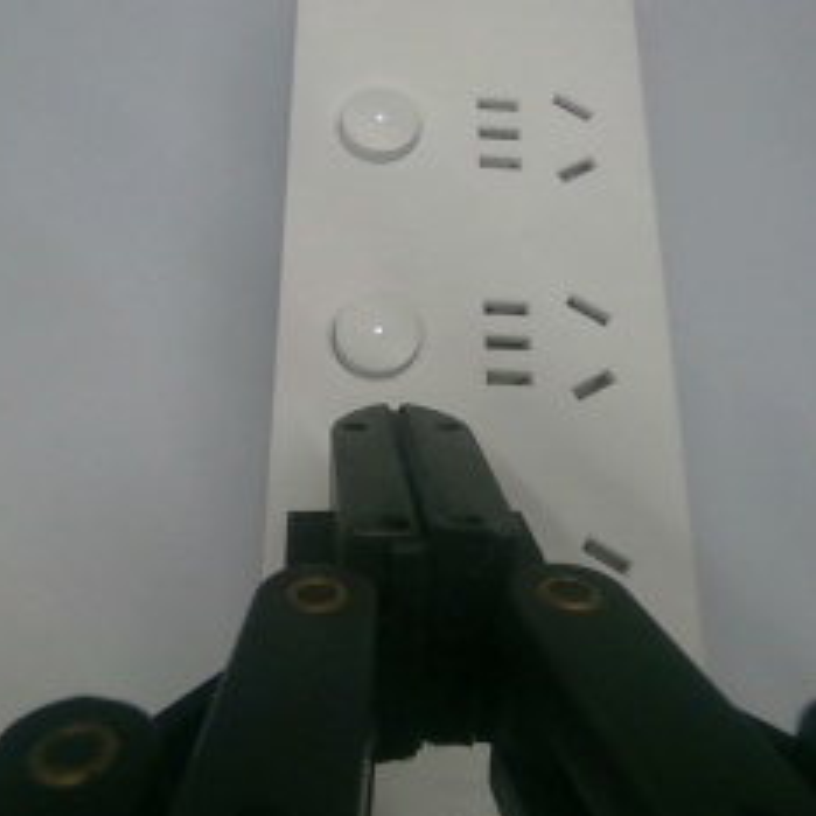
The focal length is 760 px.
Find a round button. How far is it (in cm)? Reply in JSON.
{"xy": [379, 113], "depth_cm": 14.8}
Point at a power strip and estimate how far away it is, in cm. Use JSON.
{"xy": [474, 306], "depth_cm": 13.7}
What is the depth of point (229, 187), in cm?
17.8
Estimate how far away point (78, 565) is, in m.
0.15
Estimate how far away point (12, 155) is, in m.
0.18
